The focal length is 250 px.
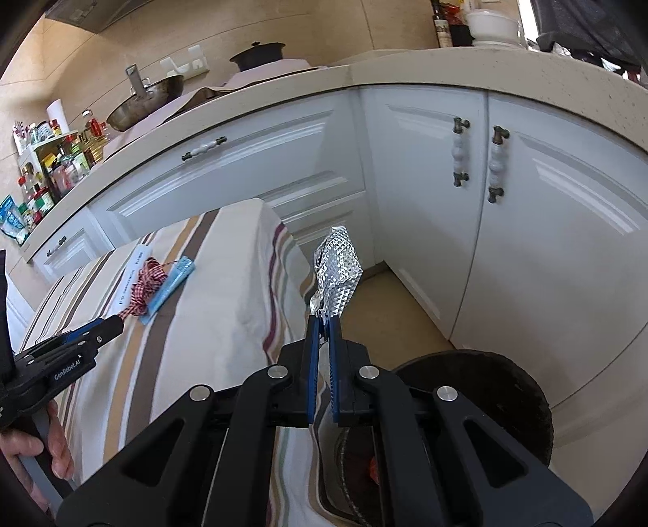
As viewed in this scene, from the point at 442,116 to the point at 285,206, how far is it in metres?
0.472

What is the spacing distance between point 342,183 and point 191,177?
41.7cm

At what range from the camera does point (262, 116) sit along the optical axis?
0.511m

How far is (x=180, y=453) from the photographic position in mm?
41

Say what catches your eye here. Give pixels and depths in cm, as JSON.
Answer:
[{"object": "dark round bin", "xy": [486, 388], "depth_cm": 26.7}, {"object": "ribbon", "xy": [146, 283], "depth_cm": 20.0}]

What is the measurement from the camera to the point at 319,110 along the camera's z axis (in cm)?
54.8

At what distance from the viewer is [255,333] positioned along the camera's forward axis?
20.9 centimetres

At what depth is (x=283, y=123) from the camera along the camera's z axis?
0.542 metres

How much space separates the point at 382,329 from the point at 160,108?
1.018 metres

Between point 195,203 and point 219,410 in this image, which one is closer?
point 219,410

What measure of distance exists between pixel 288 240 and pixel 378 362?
0.535 metres

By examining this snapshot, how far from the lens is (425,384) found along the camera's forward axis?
0.977 feet

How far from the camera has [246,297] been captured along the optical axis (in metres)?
0.212

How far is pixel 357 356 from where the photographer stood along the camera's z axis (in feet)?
0.301

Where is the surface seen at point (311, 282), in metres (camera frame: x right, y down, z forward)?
(-0.027, 0.041, 0.495)

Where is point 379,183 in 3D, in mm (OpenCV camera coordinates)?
(161, -231, 704)

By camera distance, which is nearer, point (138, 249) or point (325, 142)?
point (138, 249)

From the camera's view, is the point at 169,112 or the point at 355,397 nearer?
the point at 355,397
